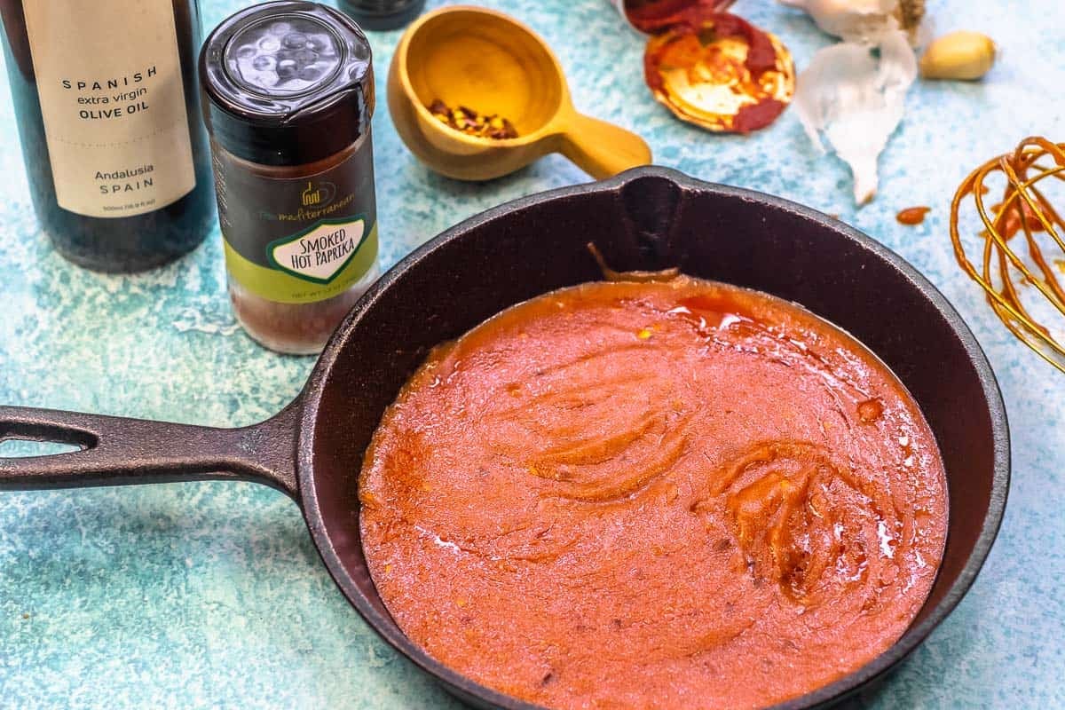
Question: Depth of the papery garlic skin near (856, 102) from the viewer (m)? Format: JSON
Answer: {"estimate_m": 0.669}

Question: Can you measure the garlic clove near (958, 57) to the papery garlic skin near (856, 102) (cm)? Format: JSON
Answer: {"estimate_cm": 3.8}

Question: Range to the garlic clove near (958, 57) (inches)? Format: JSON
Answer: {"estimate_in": 26.5}

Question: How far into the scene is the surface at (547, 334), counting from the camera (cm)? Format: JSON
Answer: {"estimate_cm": 60.2}

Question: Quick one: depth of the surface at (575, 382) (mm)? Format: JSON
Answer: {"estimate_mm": 588}

